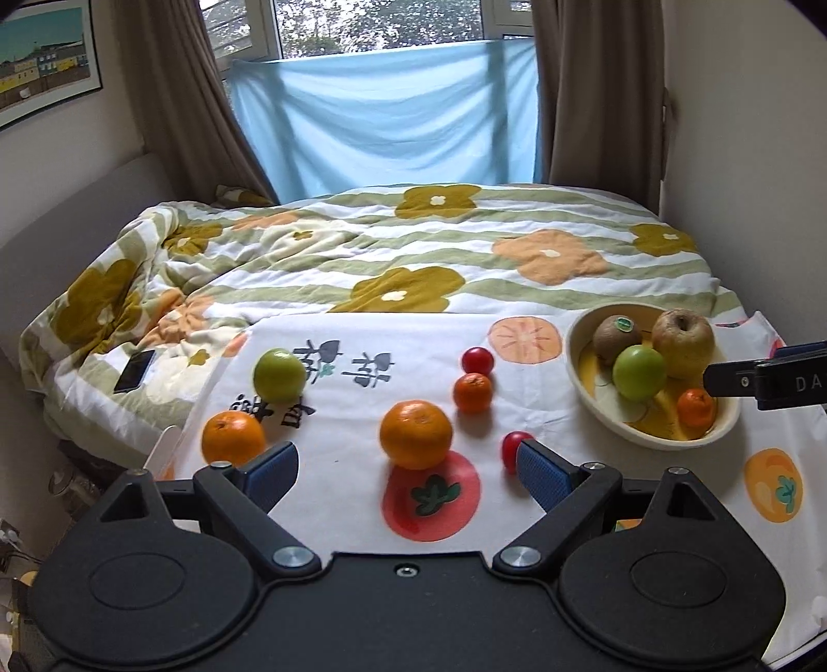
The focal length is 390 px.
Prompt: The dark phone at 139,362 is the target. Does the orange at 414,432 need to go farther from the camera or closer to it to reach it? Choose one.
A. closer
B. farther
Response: B. farther

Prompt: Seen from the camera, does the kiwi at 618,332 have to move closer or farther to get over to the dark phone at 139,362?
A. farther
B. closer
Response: A. farther

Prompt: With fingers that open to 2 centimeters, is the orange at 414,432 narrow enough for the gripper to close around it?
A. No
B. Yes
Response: A. No

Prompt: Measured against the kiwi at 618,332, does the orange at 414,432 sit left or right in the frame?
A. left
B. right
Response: A. left

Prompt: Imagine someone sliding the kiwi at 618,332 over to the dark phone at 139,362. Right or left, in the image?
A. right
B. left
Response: B. left

